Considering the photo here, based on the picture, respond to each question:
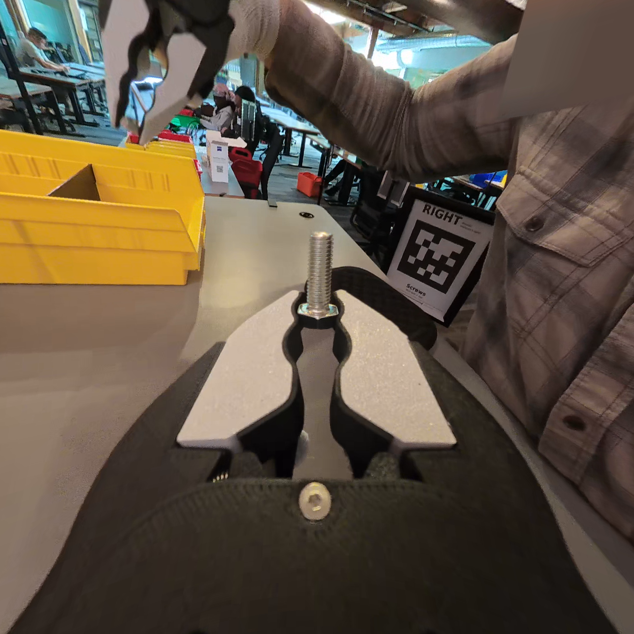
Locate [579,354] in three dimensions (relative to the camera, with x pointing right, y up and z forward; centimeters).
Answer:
(21.1, -3.0, 21.4)

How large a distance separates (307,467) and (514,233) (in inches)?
11.08

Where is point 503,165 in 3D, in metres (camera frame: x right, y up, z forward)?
(0.245, 0.199, 0.349)

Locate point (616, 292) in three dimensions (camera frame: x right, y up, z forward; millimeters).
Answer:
(219, 18, 195)

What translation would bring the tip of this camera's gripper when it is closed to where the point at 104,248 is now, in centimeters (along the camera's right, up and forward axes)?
(-22.2, 6.1, 13.5)

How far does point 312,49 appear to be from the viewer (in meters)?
0.305

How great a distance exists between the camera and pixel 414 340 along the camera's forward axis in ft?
1.039

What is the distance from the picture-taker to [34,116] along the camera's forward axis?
2.450 metres

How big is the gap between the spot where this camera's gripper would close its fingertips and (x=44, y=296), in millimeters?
318

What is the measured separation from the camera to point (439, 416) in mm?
68

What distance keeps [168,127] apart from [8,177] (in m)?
3.047

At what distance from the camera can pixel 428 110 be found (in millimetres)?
346

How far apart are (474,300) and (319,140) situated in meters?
3.576

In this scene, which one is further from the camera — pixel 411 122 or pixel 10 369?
pixel 411 122

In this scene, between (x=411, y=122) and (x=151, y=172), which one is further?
(x=151, y=172)

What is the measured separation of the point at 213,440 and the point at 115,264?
12.46 inches

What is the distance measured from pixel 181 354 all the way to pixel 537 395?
335mm

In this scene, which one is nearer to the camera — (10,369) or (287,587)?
(287,587)

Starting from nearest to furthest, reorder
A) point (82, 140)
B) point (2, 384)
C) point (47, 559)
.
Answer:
point (47, 559), point (2, 384), point (82, 140)

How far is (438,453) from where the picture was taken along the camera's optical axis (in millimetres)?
61

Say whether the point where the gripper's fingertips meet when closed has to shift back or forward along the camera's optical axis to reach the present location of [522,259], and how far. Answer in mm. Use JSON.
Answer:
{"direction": "forward", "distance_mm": 107}

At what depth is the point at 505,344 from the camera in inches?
10.95

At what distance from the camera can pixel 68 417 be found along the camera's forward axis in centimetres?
19.7

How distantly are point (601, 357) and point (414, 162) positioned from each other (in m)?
0.327

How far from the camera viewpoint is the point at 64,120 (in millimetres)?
4648

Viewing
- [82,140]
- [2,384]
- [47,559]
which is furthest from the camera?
[82,140]

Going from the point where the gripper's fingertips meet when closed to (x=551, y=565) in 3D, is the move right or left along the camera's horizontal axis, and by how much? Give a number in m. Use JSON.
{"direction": "right", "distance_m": 0.039}
